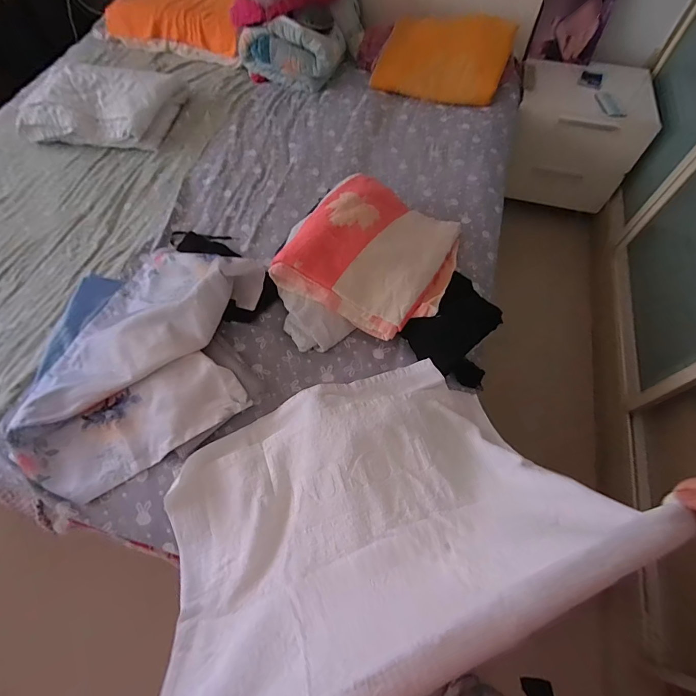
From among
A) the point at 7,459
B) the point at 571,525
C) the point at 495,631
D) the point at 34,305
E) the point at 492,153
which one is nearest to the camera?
the point at 495,631

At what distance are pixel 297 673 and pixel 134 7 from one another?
232.8 cm

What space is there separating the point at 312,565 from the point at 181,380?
1.499 ft

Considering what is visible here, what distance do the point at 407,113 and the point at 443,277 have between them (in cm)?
84.0

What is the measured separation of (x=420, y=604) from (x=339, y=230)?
0.776 m

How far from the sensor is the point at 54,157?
128.8cm

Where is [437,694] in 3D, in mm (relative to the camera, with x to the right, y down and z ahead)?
(224, 866, 941)

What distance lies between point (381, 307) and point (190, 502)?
1.909 ft

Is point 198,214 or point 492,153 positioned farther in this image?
point 492,153

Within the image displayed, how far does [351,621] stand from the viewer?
568 mm

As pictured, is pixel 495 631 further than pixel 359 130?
No

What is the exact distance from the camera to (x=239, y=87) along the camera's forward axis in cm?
152.0

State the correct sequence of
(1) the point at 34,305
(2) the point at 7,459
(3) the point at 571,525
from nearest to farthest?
(3) the point at 571,525 < (2) the point at 7,459 < (1) the point at 34,305

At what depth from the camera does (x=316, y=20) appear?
1422 mm

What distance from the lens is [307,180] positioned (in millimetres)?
1255

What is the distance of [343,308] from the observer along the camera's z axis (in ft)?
2.996

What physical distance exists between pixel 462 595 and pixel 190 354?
2.277 ft

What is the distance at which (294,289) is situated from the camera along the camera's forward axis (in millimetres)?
907

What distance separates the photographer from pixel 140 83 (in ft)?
4.332

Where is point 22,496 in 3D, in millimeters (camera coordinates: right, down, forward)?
(-670, 306, 779)

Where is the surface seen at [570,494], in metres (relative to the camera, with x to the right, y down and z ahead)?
(0.368, 0.243, 0.622)

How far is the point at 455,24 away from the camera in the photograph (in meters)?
1.498

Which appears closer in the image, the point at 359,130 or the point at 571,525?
the point at 571,525
